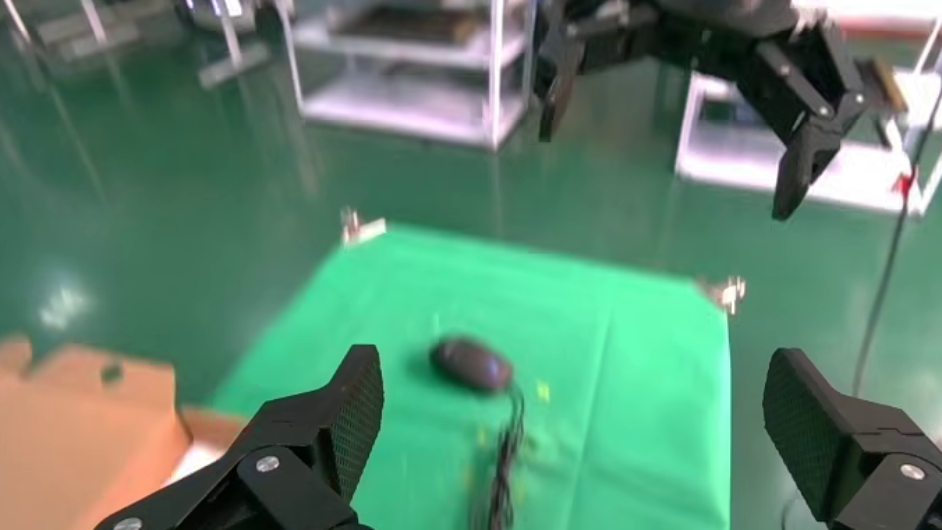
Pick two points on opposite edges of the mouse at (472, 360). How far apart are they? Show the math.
True size ≈ 5.8 cm
Opposite edges: (462, 385), (481, 342)
Size in pixels = √((481 - 462)² + (385 - 342)²) = 47 px
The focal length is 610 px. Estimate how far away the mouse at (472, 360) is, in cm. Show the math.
Depth = focal length · true size / size in pixels = 610 · 5.8 / 47 = 75.3 cm
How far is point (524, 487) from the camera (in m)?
0.644
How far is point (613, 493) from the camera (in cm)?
64.3
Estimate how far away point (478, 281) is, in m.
0.903
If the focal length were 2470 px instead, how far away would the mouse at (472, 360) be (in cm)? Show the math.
Depth = focal length · true size / size in pixels = 2470 · 5.8 / 47 = 304.8 cm
